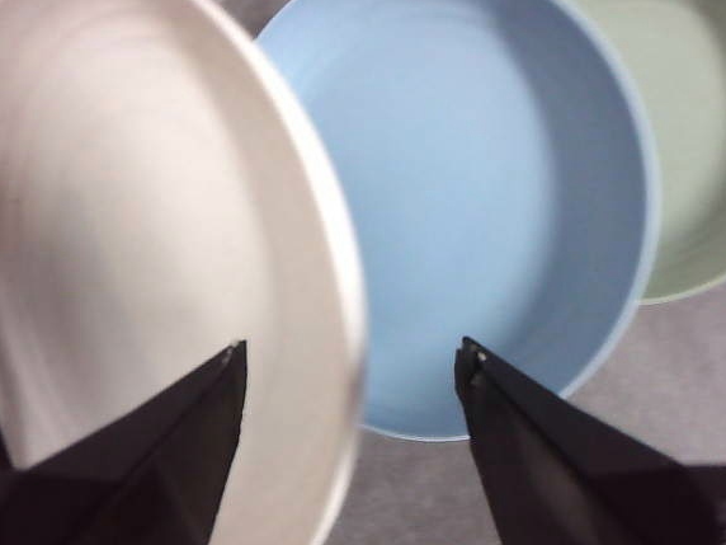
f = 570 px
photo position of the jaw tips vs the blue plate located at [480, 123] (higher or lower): Lower.
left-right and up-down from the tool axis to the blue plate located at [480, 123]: Right: 5.2 cm, up: 3.3 cm.
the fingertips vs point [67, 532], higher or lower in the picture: Higher.
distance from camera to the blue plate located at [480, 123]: 24.4 cm.
